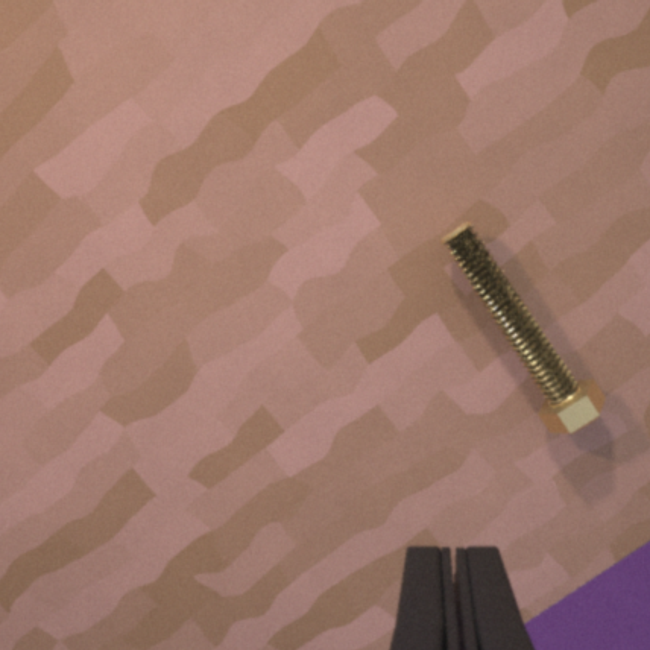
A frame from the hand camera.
Q1. Point (614,252) — how much sideways and how much up or down to line up? Give it in mm.
A1. right: 103 mm, up: 19 mm

Q2. Does the direction the gripper faces take it within 40 mm of the bolt? True or false?
A2. false

Q3. How far in front of the end effector tip, along its axis, is the bolt? Give it in mm.
A3. 201 mm

Q4. How far forward of the tool tip is point (614,252), along the tool axis? Give it in mm.
A4. 231 mm

